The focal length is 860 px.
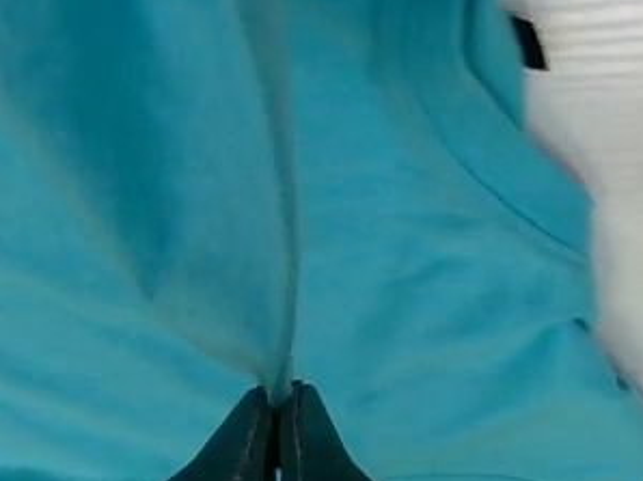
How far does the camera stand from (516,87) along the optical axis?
0.741 feet

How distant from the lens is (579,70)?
228 mm

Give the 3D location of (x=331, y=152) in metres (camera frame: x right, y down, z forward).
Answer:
(0.003, -0.025, 0.245)

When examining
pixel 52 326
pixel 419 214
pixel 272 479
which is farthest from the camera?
pixel 52 326

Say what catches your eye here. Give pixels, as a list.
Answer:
- turquoise cloth (266, 287)

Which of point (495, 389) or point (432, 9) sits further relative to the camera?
point (495, 389)

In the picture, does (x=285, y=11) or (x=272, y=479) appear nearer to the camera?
(x=272, y=479)

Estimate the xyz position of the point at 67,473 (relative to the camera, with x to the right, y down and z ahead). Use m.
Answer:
(-0.101, 0.093, 0.335)

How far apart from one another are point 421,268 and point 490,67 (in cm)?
6.8

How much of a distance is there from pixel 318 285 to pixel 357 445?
72mm

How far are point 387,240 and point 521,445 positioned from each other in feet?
0.30

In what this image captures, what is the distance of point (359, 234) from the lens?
0.851ft

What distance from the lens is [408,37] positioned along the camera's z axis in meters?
0.22

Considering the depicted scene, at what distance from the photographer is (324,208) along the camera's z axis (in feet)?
0.84

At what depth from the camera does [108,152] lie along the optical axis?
19.3 centimetres

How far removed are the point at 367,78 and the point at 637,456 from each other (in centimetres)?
16.5

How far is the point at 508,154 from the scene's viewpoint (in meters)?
0.23

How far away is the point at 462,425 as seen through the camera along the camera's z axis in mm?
292
